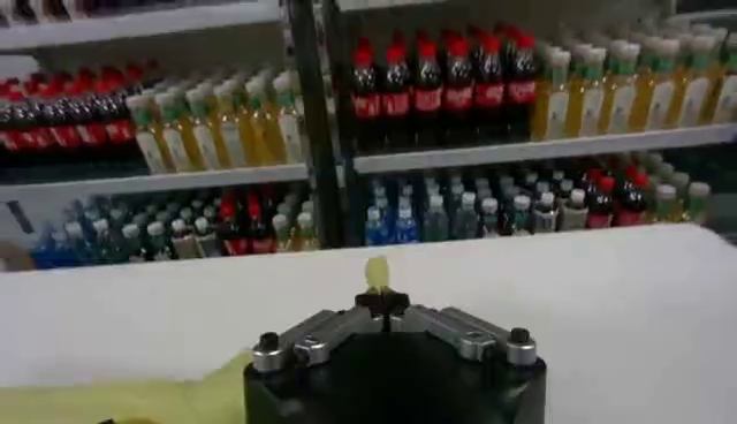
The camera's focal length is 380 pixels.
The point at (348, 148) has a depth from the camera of 90 centimetres.
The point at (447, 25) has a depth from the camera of 107 centimetres.
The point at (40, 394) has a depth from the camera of 23 centimetres.
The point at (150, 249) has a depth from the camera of 109 centimetres.
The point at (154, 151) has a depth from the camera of 96 centimetres.
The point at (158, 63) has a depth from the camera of 114 centimetres.
